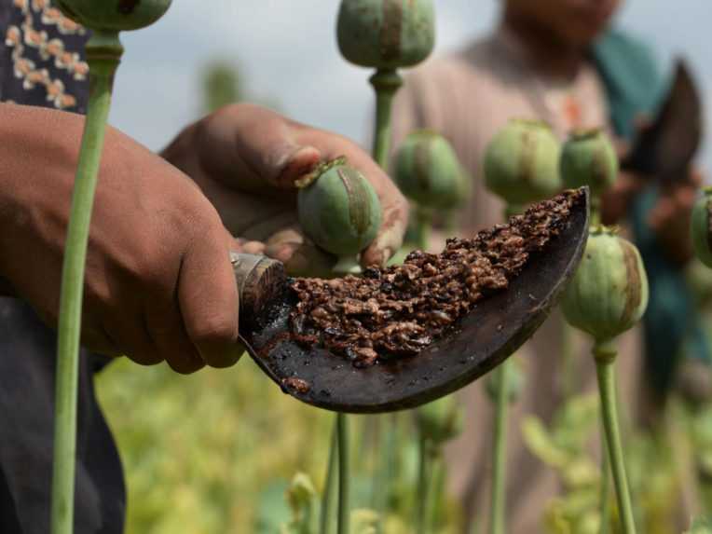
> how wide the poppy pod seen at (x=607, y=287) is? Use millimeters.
around 37 mm
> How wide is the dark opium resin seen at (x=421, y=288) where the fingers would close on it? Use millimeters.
around 38 mm
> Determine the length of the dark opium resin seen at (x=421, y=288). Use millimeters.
around 142 mm
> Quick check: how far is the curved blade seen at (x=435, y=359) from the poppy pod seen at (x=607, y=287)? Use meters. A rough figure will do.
around 0.13 m
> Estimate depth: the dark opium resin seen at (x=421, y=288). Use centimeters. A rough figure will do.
around 87 cm
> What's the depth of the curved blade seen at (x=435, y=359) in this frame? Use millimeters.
around 813 mm
